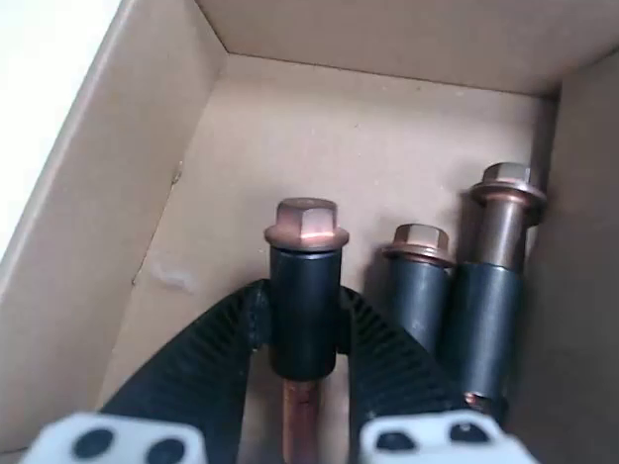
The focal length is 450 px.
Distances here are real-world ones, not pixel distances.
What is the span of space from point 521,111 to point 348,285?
8.2 centimetres

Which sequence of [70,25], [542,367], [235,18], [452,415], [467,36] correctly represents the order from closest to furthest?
1. [452,415]
2. [542,367]
3. [467,36]
4. [235,18]
5. [70,25]

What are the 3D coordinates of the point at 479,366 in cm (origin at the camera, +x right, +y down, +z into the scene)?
(4.4, 3.5, 11.4)

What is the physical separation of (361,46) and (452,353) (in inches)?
4.11

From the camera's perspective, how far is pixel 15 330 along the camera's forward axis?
117 mm

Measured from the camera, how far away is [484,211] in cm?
12.9

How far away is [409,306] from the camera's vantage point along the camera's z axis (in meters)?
0.12

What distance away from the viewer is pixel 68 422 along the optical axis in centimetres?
7.6

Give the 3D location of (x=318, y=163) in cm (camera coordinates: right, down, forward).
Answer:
(0.3, -2.4, 15.8)

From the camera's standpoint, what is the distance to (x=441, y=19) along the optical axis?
13.2 cm

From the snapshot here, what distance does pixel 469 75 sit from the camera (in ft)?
0.49

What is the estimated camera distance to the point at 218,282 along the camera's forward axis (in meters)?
0.15

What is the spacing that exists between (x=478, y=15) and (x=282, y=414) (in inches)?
5.13

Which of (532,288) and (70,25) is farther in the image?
(70,25)

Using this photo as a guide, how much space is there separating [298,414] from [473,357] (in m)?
0.05

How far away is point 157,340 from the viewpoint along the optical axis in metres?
0.15

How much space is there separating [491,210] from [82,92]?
117mm

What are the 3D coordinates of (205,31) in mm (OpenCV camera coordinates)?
(-37, -71, 159)

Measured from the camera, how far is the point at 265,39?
164mm

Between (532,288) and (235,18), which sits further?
(235,18)

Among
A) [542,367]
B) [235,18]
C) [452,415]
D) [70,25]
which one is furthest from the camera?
[70,25]

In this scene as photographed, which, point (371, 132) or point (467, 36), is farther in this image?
point (371, 132)

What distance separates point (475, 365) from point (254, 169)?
0.320ft
